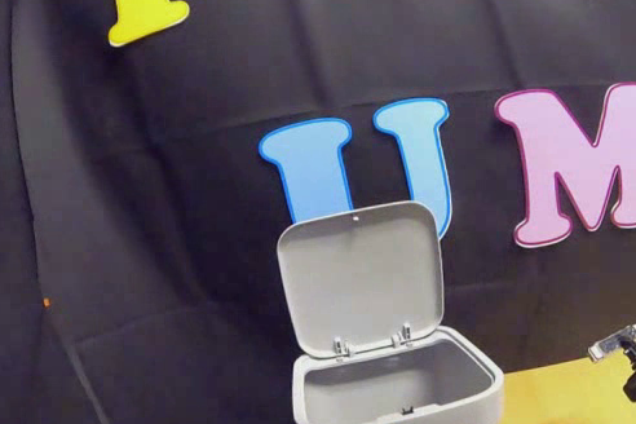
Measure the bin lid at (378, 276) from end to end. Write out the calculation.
Real size ~ 20.3 cm
Edge pixels: (285, 293), (441, 265)
Size in pixels = sqrt((441 - 285)**2 + (293 - 265)**2) = 158 px
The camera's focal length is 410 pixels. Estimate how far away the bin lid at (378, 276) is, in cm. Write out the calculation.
Depth = focal length * real size / size in pixels = 410 * 20.3 / 158 = 52.7 cm
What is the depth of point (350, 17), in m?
0.594
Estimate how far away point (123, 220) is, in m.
0.804
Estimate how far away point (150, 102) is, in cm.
72.6
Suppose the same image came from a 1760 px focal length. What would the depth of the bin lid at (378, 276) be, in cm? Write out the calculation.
Depth = focal length * real size / size in pixels = 1760 * 20.3 / 158 = 226.1 cm
